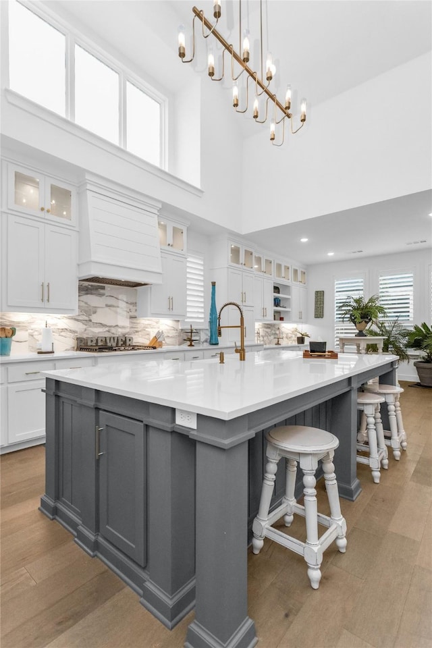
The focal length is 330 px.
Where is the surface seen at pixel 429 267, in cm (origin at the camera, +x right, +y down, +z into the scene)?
(464, -123, 712)

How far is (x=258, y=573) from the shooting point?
5.04 ft

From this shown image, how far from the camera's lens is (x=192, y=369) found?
2.15 m

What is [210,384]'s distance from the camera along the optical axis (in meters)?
1.56

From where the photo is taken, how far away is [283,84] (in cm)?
532

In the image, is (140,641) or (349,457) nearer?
(140,641)

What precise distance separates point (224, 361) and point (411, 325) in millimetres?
6299

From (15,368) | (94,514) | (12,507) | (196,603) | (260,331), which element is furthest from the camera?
(260,331)

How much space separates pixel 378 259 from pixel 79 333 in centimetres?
688

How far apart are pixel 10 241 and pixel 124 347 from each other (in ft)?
5.98

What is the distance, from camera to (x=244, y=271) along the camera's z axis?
6.45 m

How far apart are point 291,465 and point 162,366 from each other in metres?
1.06

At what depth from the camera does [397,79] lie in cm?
436

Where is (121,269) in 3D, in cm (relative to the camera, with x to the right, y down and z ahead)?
(-119, -68, 412)

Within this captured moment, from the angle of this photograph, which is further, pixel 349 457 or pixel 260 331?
pixel 260 331

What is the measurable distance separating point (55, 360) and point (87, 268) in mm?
1106

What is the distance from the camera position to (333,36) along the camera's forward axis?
4.47 metres

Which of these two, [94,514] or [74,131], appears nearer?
[94,514]

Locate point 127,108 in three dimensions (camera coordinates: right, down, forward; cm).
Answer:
(-127, -311, 473)

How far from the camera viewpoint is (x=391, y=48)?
425 cm

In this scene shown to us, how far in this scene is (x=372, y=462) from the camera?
248 cm

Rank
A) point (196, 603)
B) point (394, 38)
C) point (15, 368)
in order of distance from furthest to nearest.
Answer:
1. point (394, 38)
2. point (15, 368)
3. point (196, 603)

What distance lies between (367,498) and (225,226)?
4.55m
